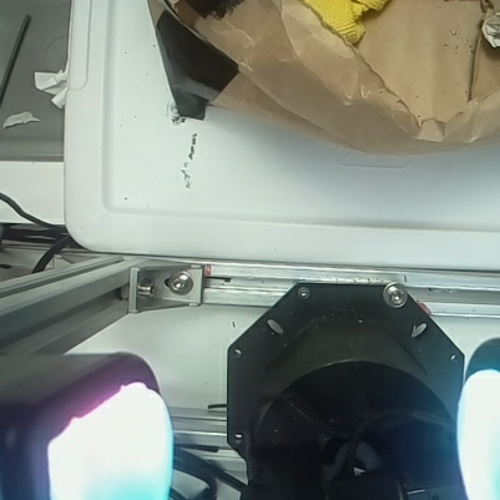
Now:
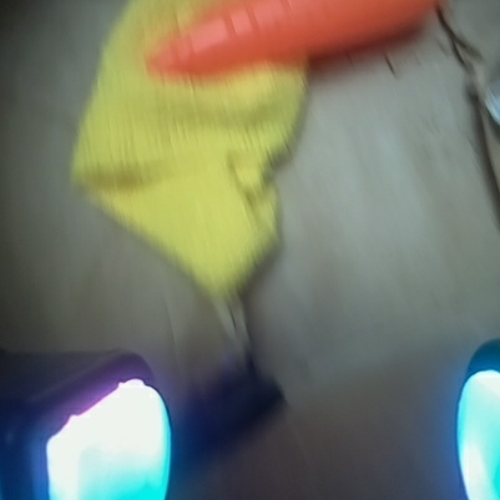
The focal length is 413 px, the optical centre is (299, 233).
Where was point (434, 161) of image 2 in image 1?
[447, 50]
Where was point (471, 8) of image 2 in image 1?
out of view
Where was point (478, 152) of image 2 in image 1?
[472, 55]
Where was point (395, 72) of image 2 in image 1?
[446, 1]
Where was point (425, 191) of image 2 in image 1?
[437, 62]
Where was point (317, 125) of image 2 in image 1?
[396, 10]
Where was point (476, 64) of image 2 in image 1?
[489, 10]
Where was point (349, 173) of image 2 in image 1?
[402, 39]
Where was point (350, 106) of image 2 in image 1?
[416, 7]
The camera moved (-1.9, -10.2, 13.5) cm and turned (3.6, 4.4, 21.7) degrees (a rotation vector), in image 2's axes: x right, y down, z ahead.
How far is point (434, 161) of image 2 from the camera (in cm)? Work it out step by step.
In image 1: (447, 50)
Lens distortion: too large to triangulate
Estimated depth ≈ 14.4 cm
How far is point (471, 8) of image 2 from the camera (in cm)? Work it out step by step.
In image 1: out of view, so can't triangulate
Estimated depth ≈ 14.2 cm
